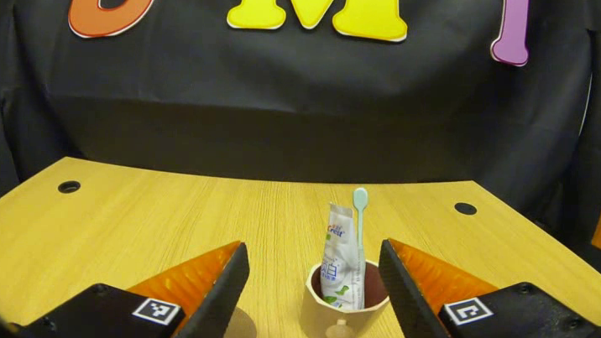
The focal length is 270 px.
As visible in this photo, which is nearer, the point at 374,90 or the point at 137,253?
the point at 137,253

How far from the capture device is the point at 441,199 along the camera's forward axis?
0.554 metres

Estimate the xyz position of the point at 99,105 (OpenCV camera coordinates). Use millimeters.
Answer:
(-447, -137, 453)

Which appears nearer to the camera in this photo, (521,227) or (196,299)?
(196,299)

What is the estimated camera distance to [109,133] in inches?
19.47

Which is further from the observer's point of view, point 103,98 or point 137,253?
point 103,98

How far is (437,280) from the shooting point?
96mm

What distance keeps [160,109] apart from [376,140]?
0.457m

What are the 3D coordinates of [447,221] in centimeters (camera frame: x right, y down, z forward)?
(29.0, 12.8, 47.3)

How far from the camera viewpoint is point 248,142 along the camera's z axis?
1.759 ft

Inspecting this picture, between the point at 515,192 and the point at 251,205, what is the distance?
2.770 feet

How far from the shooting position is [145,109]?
0.475 m

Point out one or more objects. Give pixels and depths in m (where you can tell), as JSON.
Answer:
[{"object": "round tan coaster", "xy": [237, 332]}, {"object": "beige cup", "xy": [344, 314]}, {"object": "white toothpaste tube", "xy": [338, 257]}, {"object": "pale green toothbrush", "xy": [360, 207]}, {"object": "wooden desktop", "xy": [138, 231], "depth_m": 0.365}]

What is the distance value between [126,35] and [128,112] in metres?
0.184

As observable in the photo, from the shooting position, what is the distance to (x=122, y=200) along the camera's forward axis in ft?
1.420

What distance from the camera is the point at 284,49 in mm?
443

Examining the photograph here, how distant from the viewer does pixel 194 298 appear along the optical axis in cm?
9.1

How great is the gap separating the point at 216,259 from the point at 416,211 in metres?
0.473
